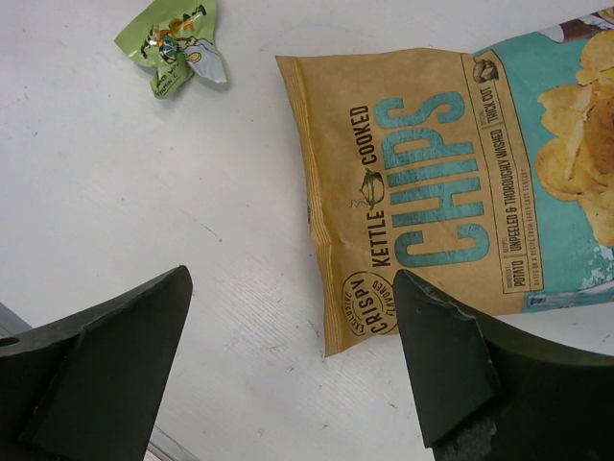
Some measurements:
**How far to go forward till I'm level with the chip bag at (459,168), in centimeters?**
8.5 cm.

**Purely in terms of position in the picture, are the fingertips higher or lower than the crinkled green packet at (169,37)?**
Lower.

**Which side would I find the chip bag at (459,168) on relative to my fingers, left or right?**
Right.

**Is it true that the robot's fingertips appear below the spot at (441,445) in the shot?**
No.

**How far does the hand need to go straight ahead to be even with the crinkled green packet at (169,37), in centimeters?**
20.1 cm.

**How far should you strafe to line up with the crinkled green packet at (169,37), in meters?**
Left 0.096 m.

